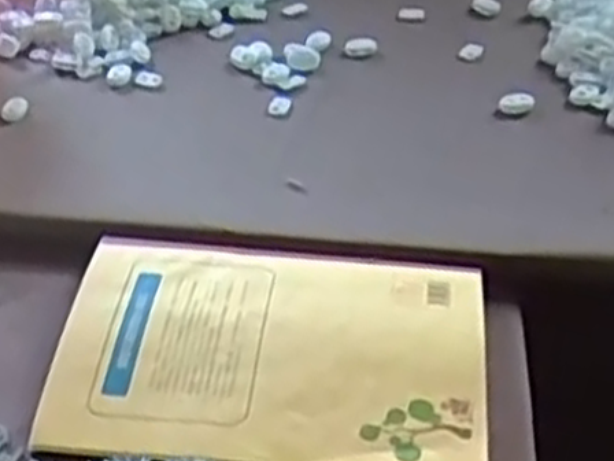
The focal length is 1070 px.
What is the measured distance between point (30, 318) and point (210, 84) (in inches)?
9.32

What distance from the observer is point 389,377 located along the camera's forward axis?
51.3 centimetres

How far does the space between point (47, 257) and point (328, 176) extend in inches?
6.87

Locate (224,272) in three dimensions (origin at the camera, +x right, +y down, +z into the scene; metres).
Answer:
(-0.045, 0.022, 0.575)

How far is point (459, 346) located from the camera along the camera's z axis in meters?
0.532

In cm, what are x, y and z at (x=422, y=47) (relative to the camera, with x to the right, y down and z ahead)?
(8.4, -13.4, 78.4)

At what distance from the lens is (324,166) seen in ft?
2.139

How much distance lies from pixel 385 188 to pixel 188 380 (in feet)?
0.650

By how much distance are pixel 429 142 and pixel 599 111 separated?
0.387 feet

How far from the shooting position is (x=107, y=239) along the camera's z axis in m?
0.610

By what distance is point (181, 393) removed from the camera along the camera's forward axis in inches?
20.25

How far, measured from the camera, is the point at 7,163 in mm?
689

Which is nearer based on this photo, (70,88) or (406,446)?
(406,446)

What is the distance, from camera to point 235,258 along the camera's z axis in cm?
58.6

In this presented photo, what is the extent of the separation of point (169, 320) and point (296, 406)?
0.087m

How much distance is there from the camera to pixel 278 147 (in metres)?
0.678

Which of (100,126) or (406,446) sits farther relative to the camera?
(100,126)

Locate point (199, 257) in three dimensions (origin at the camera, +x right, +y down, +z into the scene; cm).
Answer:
(-6.0, 1.5, 58.9)

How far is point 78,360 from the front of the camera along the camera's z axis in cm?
52.0

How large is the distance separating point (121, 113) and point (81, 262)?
151 mm
